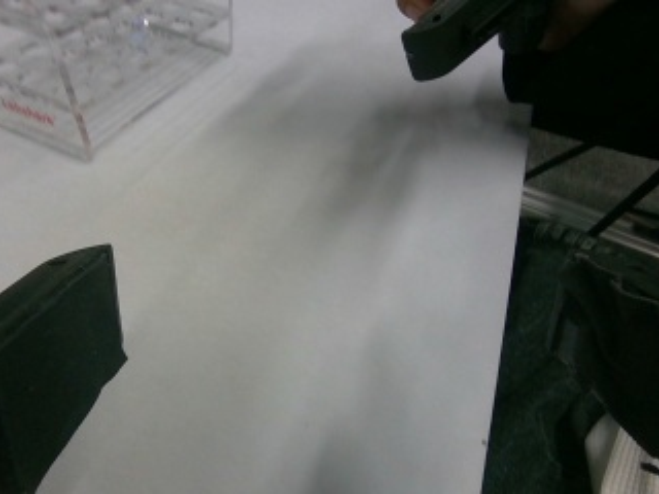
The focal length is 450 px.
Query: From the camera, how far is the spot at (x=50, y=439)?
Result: 6.6 cm.
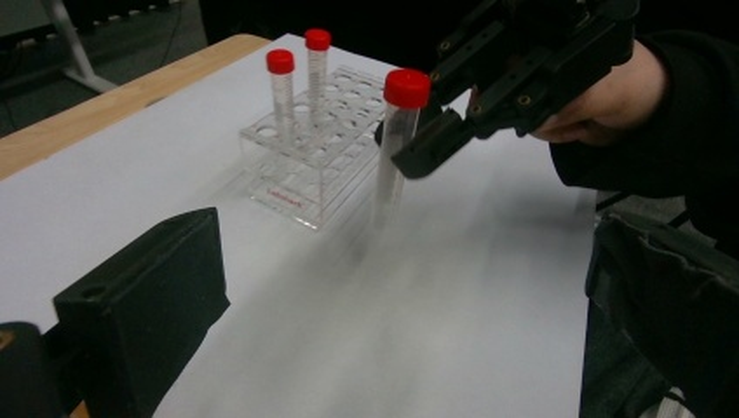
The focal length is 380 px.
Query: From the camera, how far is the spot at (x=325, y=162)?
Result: 29.0 cm.
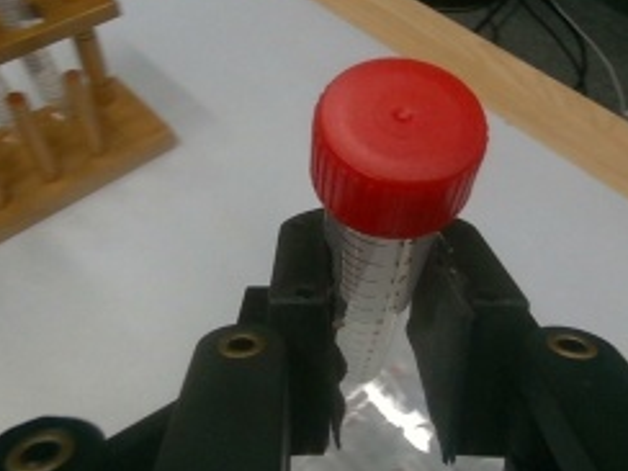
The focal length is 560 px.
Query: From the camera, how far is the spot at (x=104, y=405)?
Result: 25.5 cm.
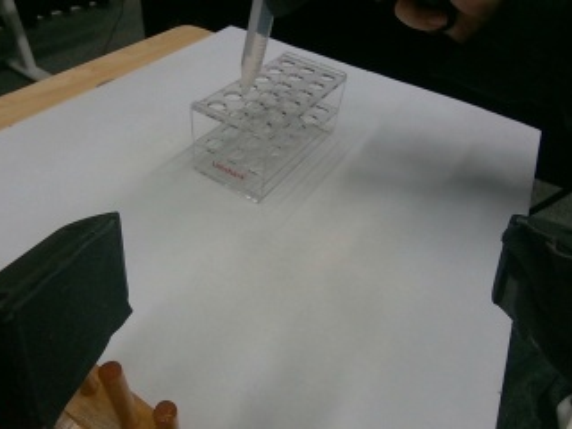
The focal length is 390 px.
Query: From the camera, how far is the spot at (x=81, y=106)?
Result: 43.8 cm.
